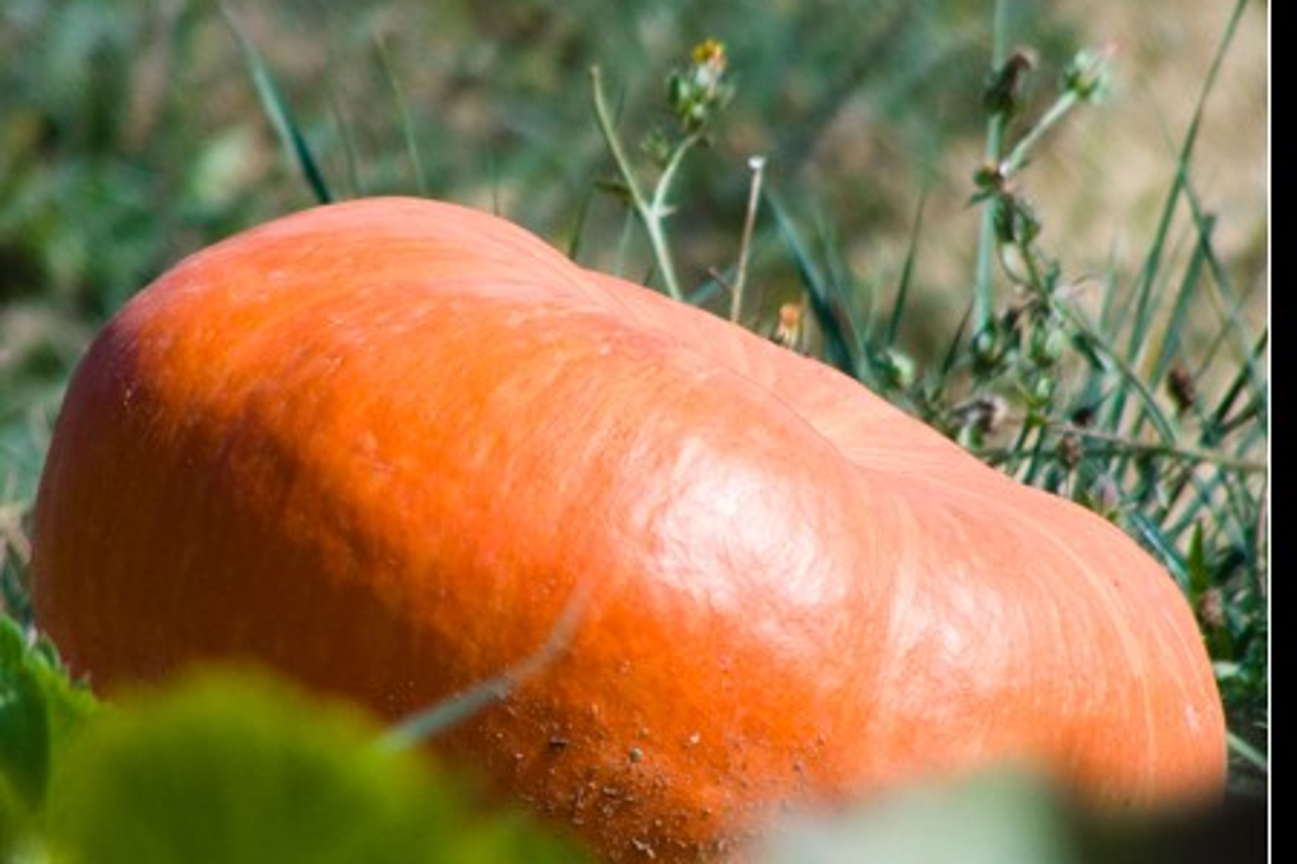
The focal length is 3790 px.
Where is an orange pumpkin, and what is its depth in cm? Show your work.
Location: (590, 538)
Edges: (70, 400), (1214, 712)
Span in pixels = sqrt((1214 - 70)**2 + (712 - 400)**2) = 1186 px
Physical span ~ 28.0 cm
Depth = focal length * physical span / span in pixels = 3790 * 28.0 / 1186 = 89.5 cm
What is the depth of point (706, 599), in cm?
87.6
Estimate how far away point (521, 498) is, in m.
0.88
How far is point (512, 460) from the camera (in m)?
0.88
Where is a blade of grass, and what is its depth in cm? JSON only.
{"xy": [1185, 171], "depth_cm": 114.5}
